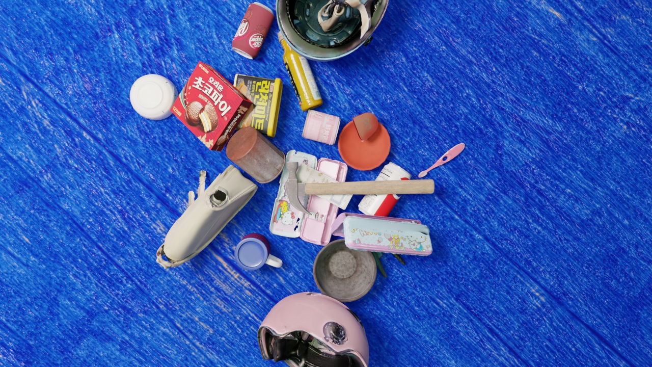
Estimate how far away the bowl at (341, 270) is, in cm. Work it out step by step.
Edge pixels: (313, 270), (377, 270)
Actual size ≈ 15.0 cm
Apparent size = 377 − 313 = 64 px
Focal length ≈ 470 px
Depth = focal length × actual size ÷ apparent size = 470 × 15.0 ÷ 64 = 110.2 cm
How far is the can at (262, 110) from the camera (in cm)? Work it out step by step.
Edge pixels: (267, 78), (267, 135)
Actual size ≈ 13.1 cm
Apparent size = 135 − 78 = 57 px
Depth = focal length × actual size ÷ apparent size = 470 × 13.1 ÷ 57 = 108.0 cm
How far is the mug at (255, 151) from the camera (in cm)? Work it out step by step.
Edge pixels: (232, 135), (279, 174)
Actual size ≈ 13.7 cm
Apparent size = √((279 − 232)² + (174 − 135)²) = 61 px
Depth = focal length × actual size ÷ apparent size = 470 × 13.7 ÷ 61 = 105.6 cm
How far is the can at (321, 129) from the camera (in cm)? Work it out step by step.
Edge pixels: (304, 123), (338, 132)
Actual size ≈ 7.9 cm
Apparent size = √((338 − 304)² + (132 − 123)²) = 35 px
Depth = focal length × actual size ÷ apparent size = 470 × 7.9 ÷ 35 = 106.1 cm
